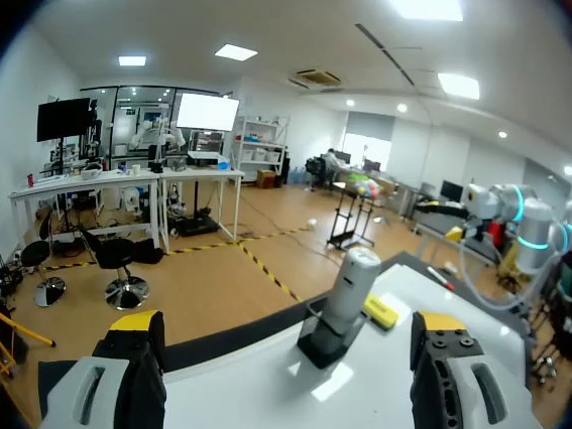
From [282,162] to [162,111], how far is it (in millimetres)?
3275

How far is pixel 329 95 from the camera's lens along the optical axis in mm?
4407

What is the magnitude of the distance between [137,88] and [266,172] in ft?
13.432

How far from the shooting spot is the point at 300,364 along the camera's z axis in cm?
28.1

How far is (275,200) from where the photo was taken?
3894 mm

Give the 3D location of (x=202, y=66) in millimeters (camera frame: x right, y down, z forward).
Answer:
(-1789, -3166, 3498)

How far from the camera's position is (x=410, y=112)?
3744 millimetres

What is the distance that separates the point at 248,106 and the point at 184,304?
4.378m

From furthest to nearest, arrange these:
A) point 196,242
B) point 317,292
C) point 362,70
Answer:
point 362,70, point 196,242, point 317,292

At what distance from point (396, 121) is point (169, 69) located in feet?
17.937

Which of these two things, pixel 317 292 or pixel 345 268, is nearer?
pixel 345 268

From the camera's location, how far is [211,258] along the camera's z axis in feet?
6.066

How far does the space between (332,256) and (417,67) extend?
284.4 cm

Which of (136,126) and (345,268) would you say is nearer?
(345,268)

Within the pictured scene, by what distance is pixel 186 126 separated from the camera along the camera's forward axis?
1.799 metres

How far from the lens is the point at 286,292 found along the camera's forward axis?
5.256ft

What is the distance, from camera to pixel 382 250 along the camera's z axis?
2.674 m

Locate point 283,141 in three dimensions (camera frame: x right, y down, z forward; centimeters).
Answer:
(-5.4, -178.5, 500.6)

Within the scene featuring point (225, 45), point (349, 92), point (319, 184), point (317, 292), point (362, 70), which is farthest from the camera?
point (319, 184)

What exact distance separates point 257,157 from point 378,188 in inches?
124.23

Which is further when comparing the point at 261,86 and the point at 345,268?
the point at 261,86

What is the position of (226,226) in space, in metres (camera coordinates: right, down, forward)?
(-0.734, 0.140, 2.567)

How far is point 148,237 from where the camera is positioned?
1.922m
